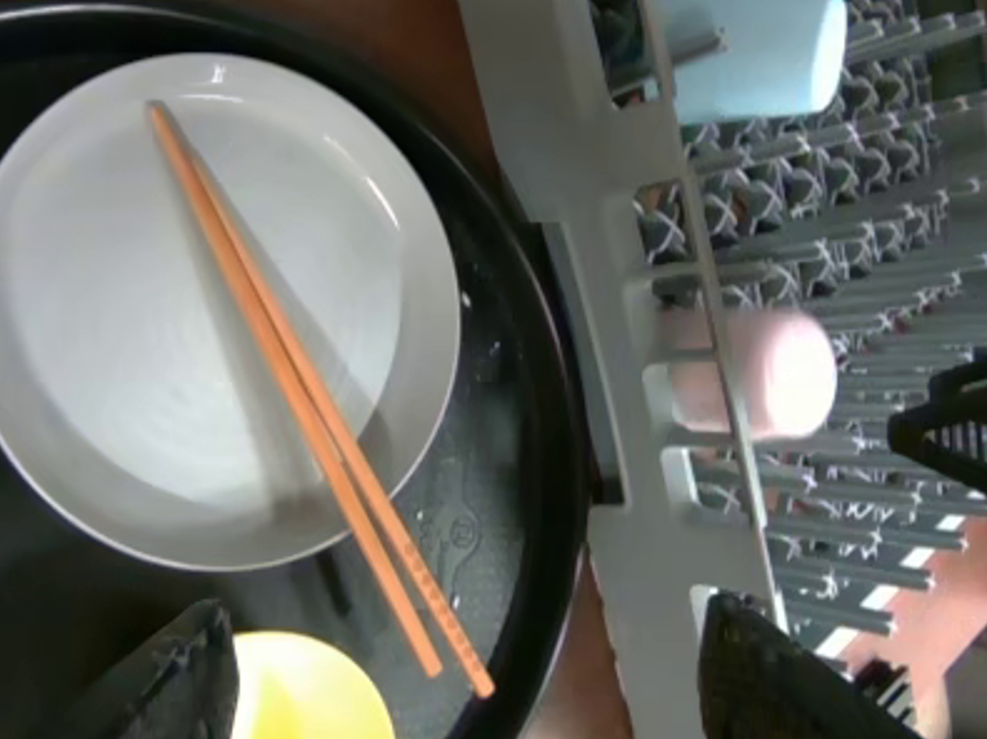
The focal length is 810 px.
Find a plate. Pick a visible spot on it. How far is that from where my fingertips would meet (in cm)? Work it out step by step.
Where the fingertips would meet: pixel (465, 640), depth ≈ 9.5 cm
Plate: pixel (136, 413), depth ≈ 29.0 cm
Forward = object depth - fingertip depth = 29.0 - 9.5 = 19.5 cm
Right of the fingertips ≈ -12.0 cm
Down from the fingertips ≈ -1.3 cm
Total distance = √(forward² + right² + down²) = √(19.5² + (-12.0)² + (-1.3)²) = 22.9 cm
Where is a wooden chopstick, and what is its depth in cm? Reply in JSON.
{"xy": [213, 225], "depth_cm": 30.1}
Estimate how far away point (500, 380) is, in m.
0.395
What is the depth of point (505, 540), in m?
0.392
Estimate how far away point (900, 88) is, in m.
0.619
